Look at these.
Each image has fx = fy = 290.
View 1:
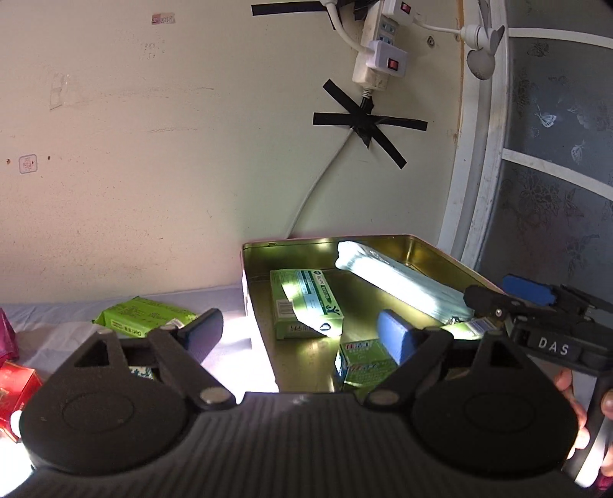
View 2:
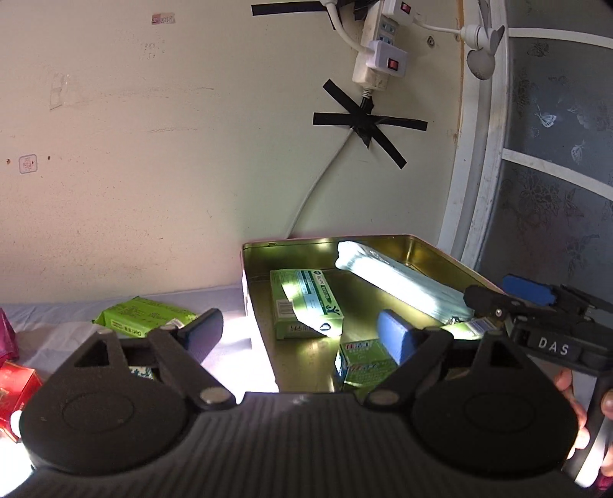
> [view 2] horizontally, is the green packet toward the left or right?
left
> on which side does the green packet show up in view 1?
left
